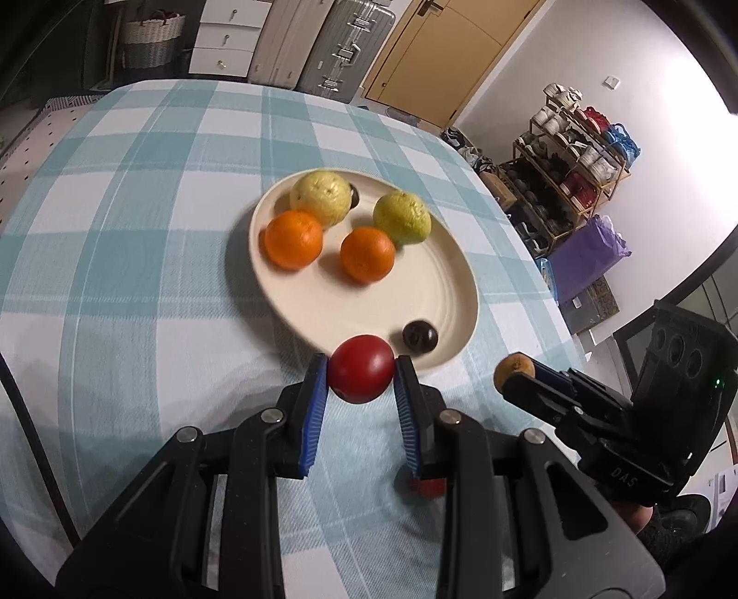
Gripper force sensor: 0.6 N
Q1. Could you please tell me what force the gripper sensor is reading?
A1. 0.6 N.

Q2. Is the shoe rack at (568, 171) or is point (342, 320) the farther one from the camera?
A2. the shoe rack at (568, 171)

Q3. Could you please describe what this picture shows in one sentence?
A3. A black gripper holds a round red item above a checked tablecloth, near a plate of round fruit-like items, with another robot gripper at the right and shoes on a rack in the background.

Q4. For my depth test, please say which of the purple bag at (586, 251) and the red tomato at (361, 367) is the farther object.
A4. the purple bag

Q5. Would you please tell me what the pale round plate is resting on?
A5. The plate is on the table's checked cloth.

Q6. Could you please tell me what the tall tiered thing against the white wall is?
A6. A shoe rack.

